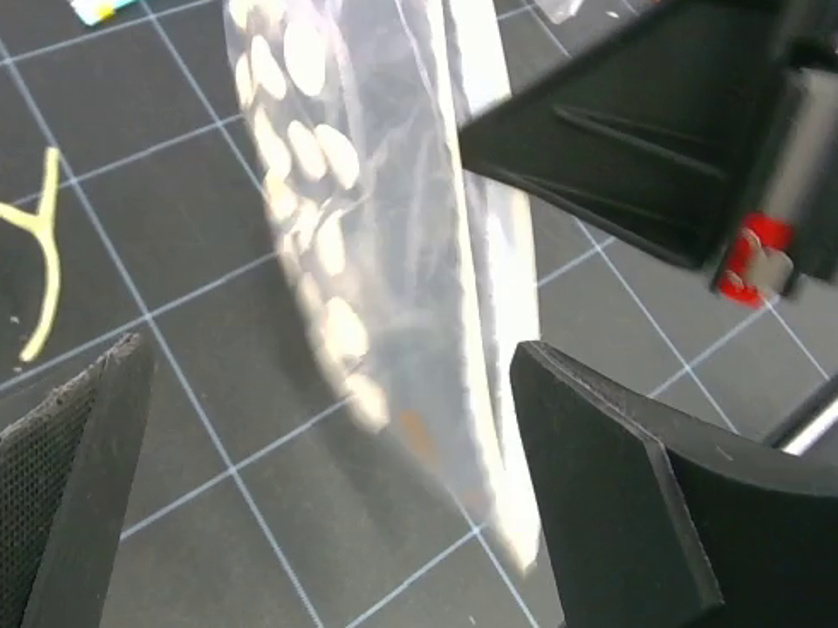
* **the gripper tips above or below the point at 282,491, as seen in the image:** Above.
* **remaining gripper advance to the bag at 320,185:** 12cm.
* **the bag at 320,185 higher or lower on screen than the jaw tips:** Higher.
